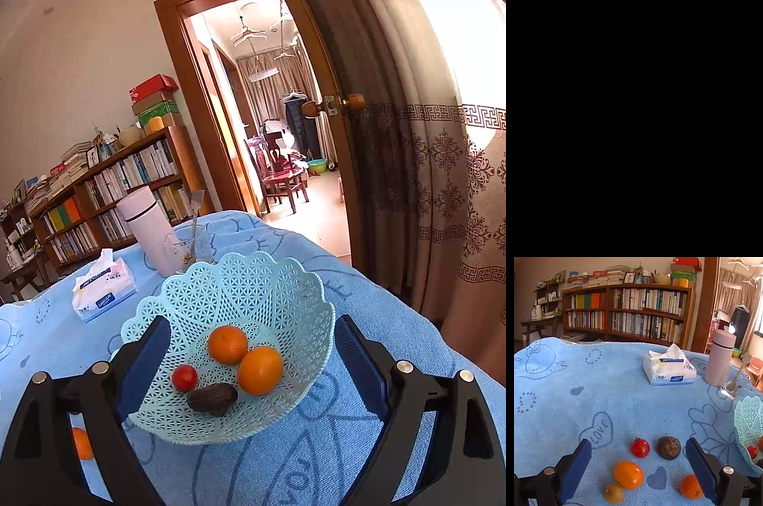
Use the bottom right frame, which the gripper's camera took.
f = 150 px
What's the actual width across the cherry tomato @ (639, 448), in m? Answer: About 0.030 meters.
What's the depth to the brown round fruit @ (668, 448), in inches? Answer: About 8.5 inches.
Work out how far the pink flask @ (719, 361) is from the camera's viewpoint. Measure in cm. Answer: About 35.2 centimeters.
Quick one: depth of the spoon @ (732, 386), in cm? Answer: About 35.2 centimeters.
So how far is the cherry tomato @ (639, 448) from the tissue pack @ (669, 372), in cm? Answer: About 21.0 centimeters.
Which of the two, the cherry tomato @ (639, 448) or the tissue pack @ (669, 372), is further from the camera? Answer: The tissue pack.
